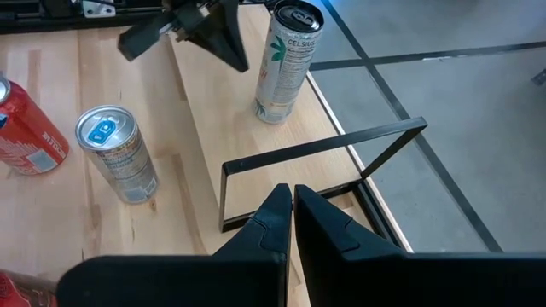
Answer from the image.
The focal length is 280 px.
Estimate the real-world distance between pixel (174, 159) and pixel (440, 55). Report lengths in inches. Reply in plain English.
distance from pixel (174, 159) to pixel (440, 55) is roughly 94.9 inches
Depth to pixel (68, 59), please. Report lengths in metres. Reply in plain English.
From the lens, pixel (68, 59) is about 0.457 metres away.
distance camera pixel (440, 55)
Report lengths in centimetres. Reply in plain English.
The distance from the camera to pixel (440, 55) is 215.3 centimetres.
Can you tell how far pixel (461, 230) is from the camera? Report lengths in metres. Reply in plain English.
Pixel (461, 230) is at a depth of 1.375 metres.
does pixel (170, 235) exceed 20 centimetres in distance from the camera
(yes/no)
yes
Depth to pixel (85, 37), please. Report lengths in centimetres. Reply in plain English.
In camera coordinates, pixel (85, 37) has a depth of 48.9 centimetres.
